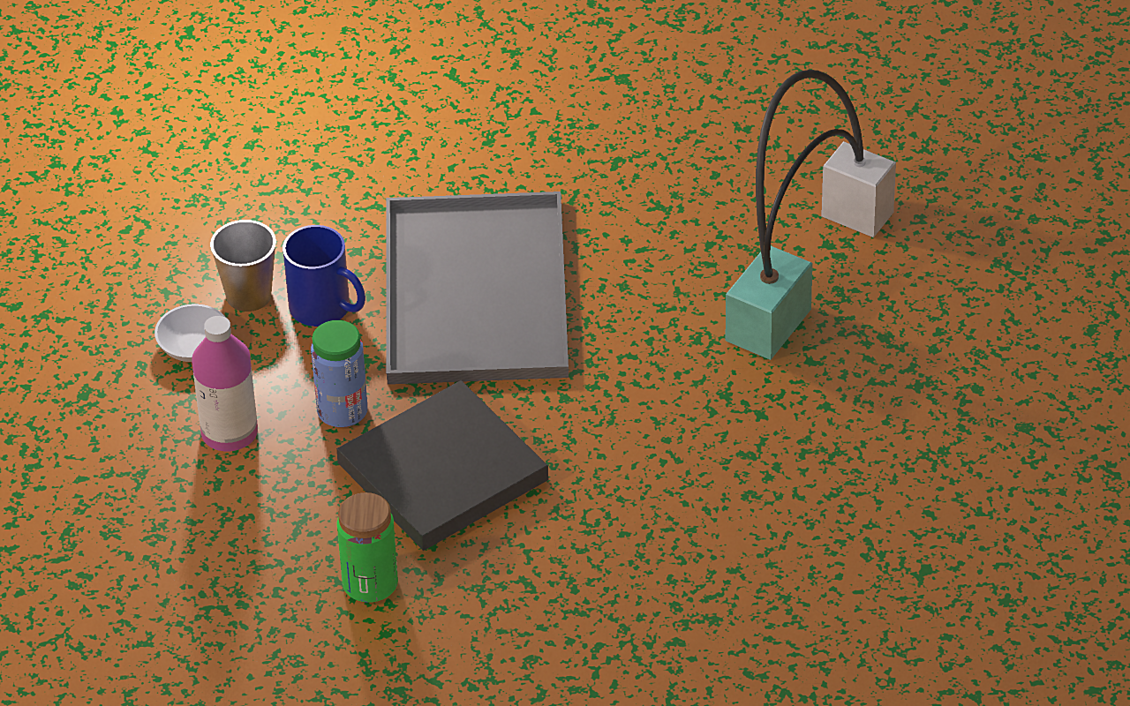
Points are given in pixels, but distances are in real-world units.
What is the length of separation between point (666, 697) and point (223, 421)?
64.1cm

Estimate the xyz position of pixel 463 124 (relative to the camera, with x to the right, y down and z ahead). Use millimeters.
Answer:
(-130, -290, 5296)

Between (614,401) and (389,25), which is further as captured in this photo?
(389,25)

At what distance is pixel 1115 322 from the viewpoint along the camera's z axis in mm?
5030

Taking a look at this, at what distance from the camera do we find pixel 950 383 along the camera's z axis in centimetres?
496.5

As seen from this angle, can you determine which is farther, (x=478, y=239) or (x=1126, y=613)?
(x=478, y=239)

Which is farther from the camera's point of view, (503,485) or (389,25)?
(389,25)

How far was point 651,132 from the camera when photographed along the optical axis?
5.279 meters

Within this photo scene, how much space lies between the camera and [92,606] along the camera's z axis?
475.1 cm

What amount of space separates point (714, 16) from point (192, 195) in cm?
73.7

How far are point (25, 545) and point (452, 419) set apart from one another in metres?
0.520

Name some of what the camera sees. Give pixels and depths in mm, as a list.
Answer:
- tray (475,288): 5089 mm
- jar (339,373): 4863 mm

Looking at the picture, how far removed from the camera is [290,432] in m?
4.932

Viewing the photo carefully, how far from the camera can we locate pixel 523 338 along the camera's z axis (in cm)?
502.8

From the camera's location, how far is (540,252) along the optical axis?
512.9cm

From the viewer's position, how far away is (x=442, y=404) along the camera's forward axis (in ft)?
16.148

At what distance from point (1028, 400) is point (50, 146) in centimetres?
129.0

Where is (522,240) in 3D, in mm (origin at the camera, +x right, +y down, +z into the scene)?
(-53, -139, 5145)
